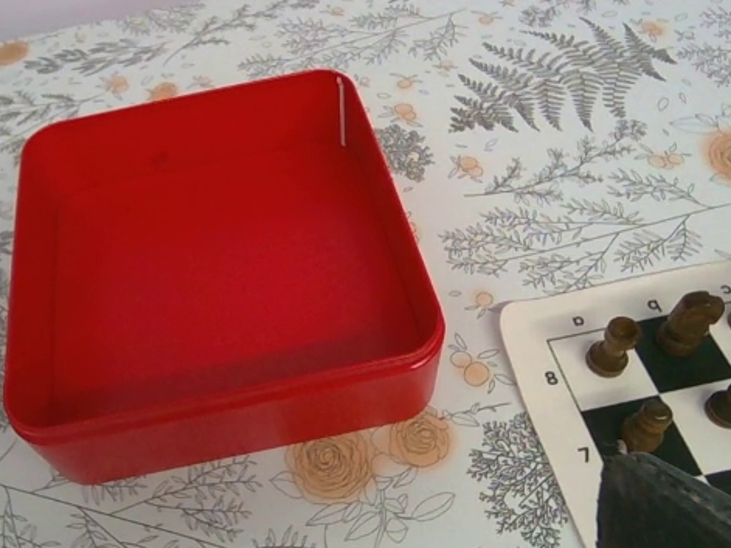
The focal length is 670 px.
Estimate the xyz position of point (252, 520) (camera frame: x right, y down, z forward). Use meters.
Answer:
(-0.049, 0.106, 0.288)

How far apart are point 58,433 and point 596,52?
0.40 meters

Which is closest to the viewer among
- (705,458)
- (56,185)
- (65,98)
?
(705,458)

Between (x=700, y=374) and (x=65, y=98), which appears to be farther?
(x=65, y=98)

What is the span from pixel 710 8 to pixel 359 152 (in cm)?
28.1

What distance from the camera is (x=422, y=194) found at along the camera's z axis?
39.2 centimetres

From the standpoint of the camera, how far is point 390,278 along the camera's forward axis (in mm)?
352

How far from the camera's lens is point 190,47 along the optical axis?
0.47 m

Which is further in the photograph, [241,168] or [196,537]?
[241,168]

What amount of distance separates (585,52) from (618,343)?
0.24m

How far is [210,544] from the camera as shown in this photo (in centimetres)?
28.2

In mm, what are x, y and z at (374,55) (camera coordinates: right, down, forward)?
(5, -150, 462)

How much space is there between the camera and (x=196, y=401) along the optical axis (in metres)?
0.26

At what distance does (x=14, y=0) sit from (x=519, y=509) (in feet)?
1.59

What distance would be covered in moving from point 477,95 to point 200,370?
0.25 m

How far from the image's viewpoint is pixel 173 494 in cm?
29.3

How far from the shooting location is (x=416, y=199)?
0.39m

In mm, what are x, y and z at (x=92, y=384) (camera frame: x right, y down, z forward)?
(-135, 55, 317)

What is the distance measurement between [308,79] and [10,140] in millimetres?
216

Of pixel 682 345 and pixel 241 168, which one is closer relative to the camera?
pixel 682 345

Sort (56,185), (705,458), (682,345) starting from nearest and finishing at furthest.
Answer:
(705,458) < (682,345) < (56,185)

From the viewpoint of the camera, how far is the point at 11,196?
1.287 feet

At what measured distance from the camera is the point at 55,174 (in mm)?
360
